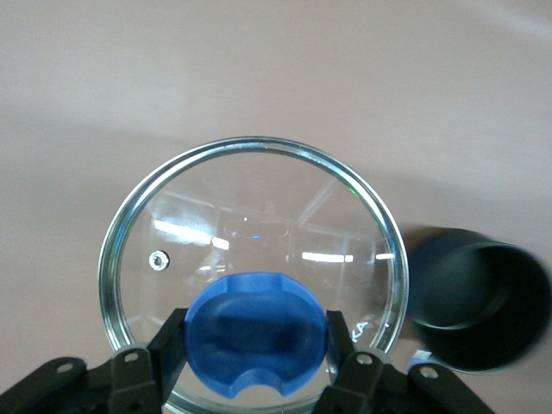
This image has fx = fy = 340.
Behind point (201, 302), at a greater camera distance, sits point (522, 15), by 268 mm.
Behind point (385, 220), at a greater camera distance, sits point (506, 50), by 222 mm.
Behind point (31, 15), at a greater camera distance, sits point (526, 366), by 79 mm.
The distance from the camera to point (118, 102) comes out to 434 mm.
